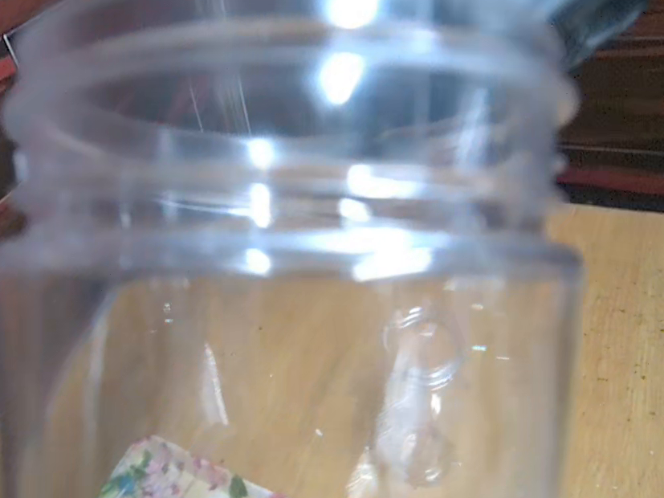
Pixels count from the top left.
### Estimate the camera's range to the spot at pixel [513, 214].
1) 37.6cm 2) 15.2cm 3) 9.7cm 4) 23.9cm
3

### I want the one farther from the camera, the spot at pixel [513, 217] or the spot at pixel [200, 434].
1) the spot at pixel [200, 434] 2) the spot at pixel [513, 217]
2

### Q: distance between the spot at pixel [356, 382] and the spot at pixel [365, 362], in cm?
0.3cm

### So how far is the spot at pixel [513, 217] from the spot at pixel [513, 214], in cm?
0.1cm

